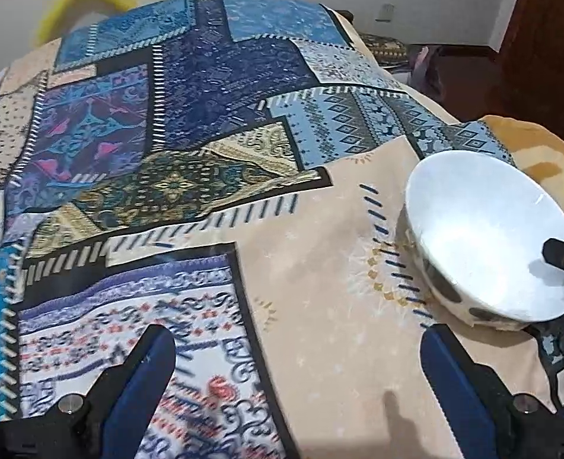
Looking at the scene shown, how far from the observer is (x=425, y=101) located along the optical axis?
434mm

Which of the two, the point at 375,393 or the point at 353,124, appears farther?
the point at 353,124

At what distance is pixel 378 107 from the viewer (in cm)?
38.8

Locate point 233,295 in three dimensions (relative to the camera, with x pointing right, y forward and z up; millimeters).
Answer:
(-28, 212, -39)

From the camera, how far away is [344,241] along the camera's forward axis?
0.235 m

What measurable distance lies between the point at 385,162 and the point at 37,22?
1336mm

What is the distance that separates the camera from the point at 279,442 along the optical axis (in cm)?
15.8

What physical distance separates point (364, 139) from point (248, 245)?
7.95 inches

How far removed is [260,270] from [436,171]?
0.458ft

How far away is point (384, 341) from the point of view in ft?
0.649

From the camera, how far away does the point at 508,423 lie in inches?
2.37

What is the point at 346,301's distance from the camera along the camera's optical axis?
0.213m

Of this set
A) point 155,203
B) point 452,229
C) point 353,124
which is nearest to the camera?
point 452,229

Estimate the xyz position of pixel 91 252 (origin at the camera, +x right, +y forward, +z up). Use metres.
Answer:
(-0.130, 0.223, -0.015)

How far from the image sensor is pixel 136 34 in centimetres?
50.5

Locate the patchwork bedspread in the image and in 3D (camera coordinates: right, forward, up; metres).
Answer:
[192, 158], at (-0.089, 0.351, 0.071)

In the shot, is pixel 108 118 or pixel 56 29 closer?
pixel 108 118

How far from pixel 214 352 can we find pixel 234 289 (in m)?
0.040
